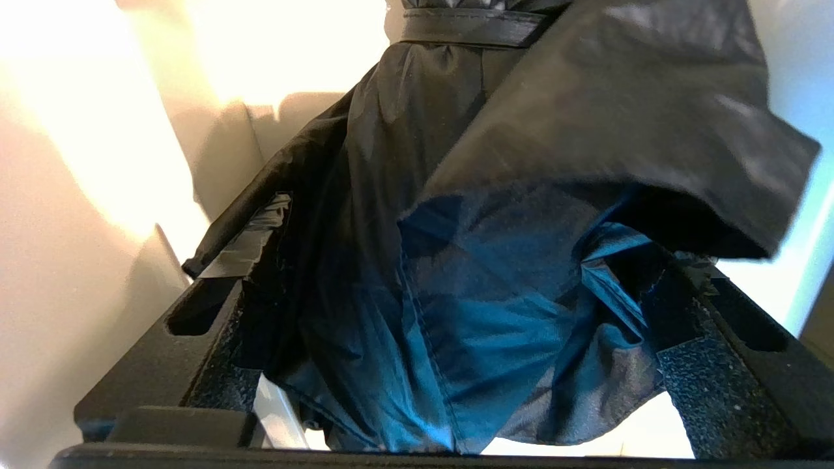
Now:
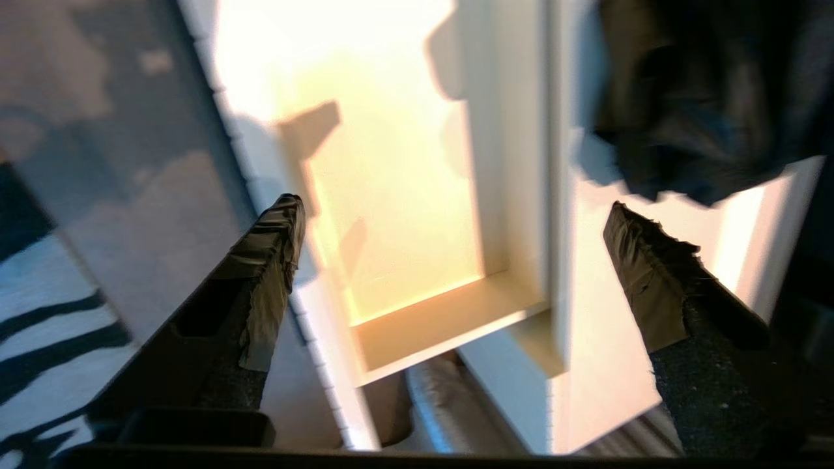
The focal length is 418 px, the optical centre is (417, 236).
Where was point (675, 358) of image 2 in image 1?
on the gripper
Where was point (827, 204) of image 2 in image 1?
out of view
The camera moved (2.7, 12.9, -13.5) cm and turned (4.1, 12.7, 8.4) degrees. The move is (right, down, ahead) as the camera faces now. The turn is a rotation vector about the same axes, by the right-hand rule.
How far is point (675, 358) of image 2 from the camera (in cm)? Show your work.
In image 1: it moves with the camera, so can't triangulate
Depth ≈ 9.2 cm
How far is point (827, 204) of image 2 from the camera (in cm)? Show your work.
In image 1: out of view, so can't triangulate
Depth ≈ 42.2 cm
